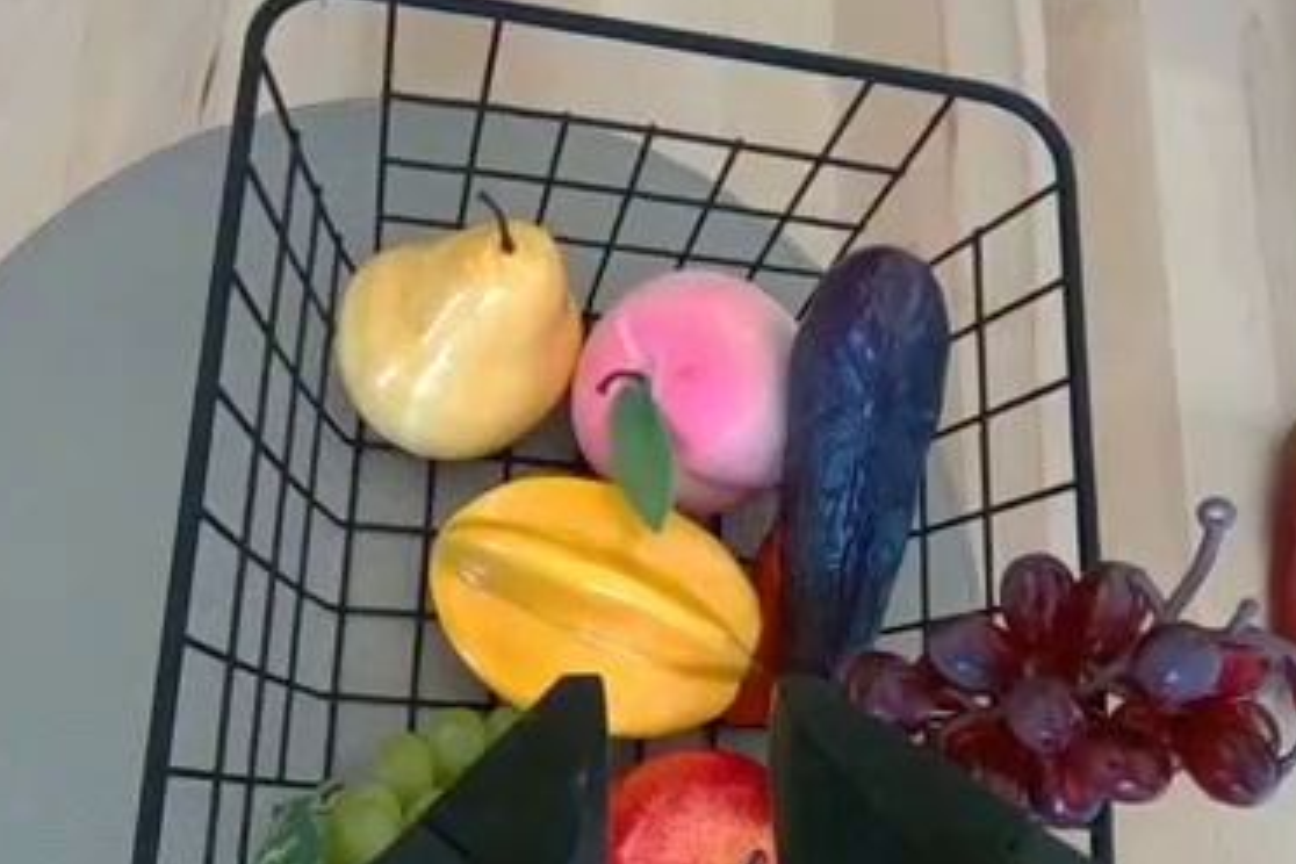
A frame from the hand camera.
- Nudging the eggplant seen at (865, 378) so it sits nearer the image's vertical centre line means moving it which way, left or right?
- Left.
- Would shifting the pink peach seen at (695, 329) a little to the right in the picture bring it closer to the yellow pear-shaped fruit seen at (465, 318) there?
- No.
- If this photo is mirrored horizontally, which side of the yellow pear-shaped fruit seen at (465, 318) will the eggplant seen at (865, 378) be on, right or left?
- Left.
